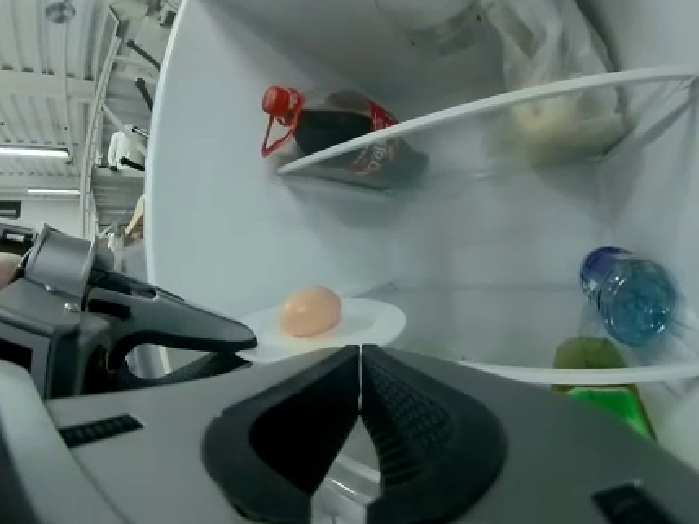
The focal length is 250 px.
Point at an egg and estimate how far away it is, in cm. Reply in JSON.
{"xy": [312, 311], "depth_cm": 19.0}
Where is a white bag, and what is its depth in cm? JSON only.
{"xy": [549, 43], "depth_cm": 18.8}
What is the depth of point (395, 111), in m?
0.485
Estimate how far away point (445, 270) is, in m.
0.454
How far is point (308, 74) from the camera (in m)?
0.342
